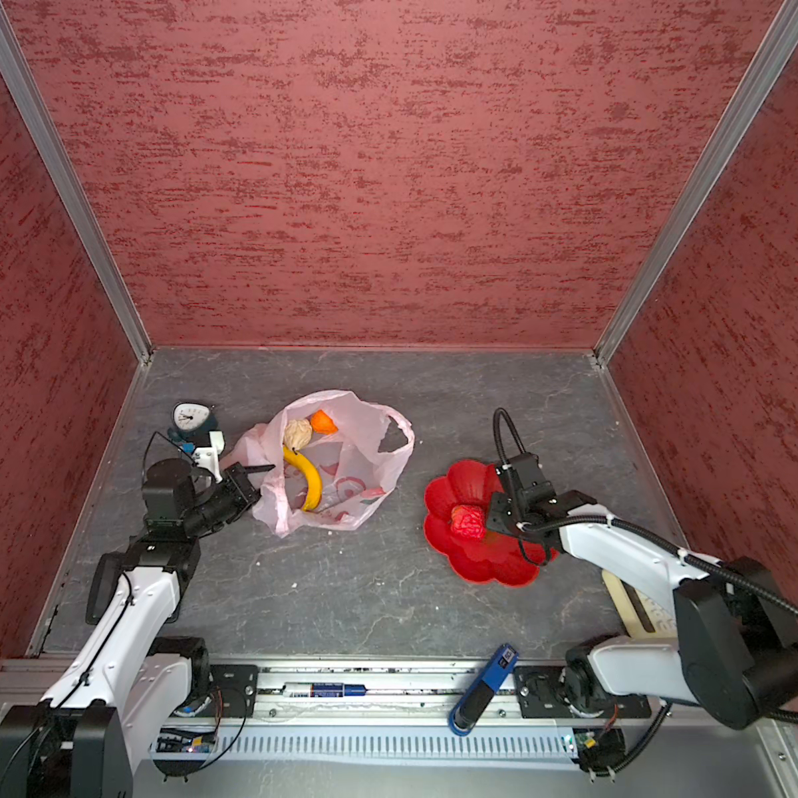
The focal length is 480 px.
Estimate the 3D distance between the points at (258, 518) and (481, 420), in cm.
58.3
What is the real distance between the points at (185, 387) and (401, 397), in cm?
52.0
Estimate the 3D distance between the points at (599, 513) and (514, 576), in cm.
28.4
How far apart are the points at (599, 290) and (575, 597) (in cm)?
69.6
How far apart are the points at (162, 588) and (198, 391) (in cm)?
64.7
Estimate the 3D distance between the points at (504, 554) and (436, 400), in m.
0.38
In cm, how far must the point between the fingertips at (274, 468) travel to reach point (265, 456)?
2.8
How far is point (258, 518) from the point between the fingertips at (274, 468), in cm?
9.5
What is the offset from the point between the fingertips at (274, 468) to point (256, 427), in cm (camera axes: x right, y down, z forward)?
-5.0, -6.2, 9.9
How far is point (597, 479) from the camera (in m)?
1.02
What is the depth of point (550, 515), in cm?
64.0
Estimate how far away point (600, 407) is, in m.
1.14
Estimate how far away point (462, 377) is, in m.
1.19
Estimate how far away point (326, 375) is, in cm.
118.5
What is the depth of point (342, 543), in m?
0.91
